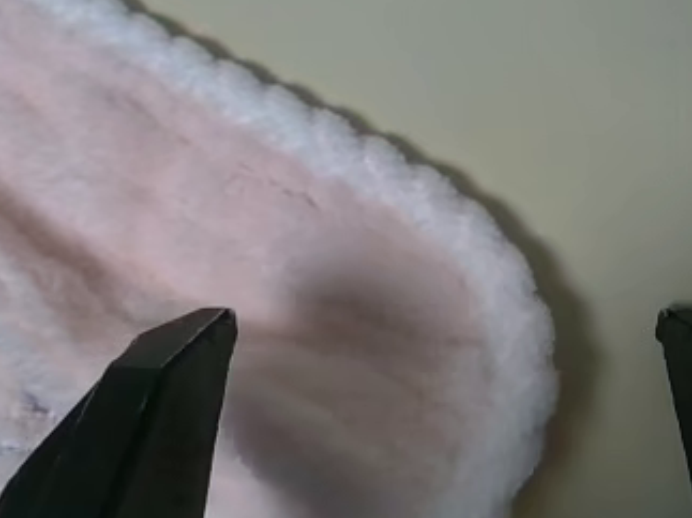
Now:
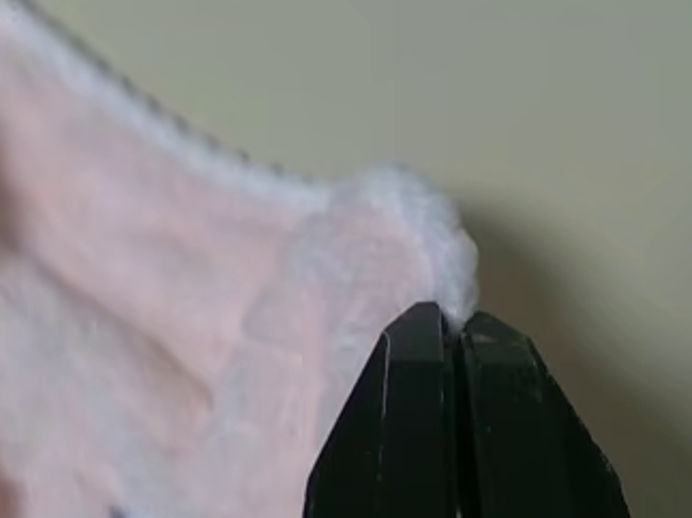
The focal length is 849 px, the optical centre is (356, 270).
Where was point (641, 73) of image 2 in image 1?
out of view
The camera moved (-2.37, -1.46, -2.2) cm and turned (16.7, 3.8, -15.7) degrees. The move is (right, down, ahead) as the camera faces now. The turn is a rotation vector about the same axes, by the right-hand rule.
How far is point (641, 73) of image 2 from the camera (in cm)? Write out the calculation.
Match in image 1: out of view, so can't triangulate
Estimated depth ~ 18.3 cm
